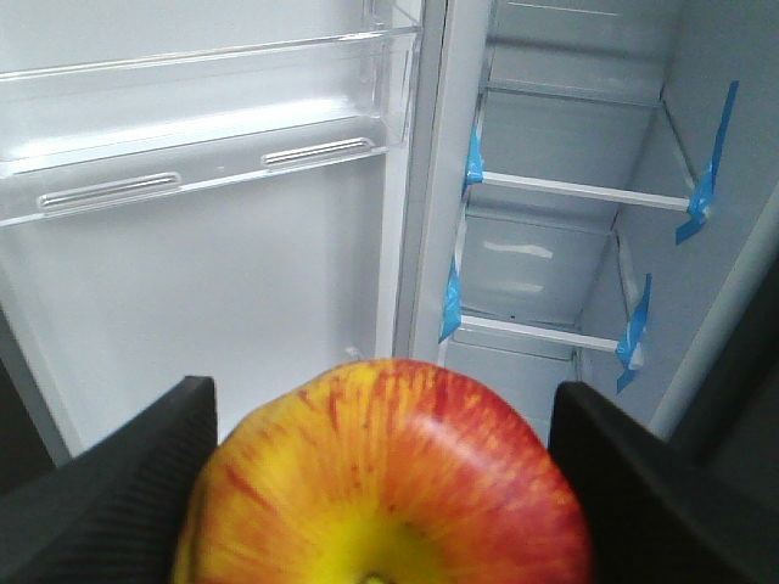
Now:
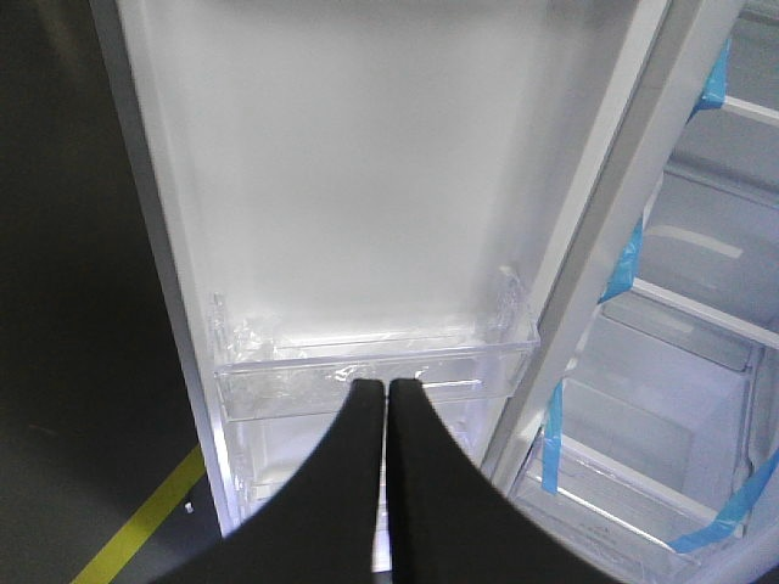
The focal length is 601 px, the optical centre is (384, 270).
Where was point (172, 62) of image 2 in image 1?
[36, 293]
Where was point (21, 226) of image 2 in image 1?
out of view
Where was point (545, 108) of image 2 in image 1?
[342, 239]
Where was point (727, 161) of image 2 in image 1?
[511, 200]
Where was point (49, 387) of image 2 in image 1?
out of view
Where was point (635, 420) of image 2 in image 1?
hidden
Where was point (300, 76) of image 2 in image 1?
[143, 267]
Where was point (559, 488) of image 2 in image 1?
hidden
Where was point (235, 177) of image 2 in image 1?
[105, 352]
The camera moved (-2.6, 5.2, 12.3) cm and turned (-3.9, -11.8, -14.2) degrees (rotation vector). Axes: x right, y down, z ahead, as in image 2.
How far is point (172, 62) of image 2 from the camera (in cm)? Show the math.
In image 1: (36, 293)
Lens distortion: small
With the camera's turn undone = (36, 293) rotated by (3.9, 11.8, 14.2) degrees = (193, 188)
Parallax in y = 188 - 62 = 126 px
Pixels from centre = 188 - 270 = -82 px
Depth = (focal length * move down - pixels from centre * move ahead) / parallax = (601 * 5.2 - (-82) * 12.3) / 126 = (3125.2 - (-1008.6)) / 126 = 4133.8 / 126 = 32.8 cm
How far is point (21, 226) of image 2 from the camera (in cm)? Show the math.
In image 1: out of view, so can't triangulate
Depth by eye ~ 148.4 cm
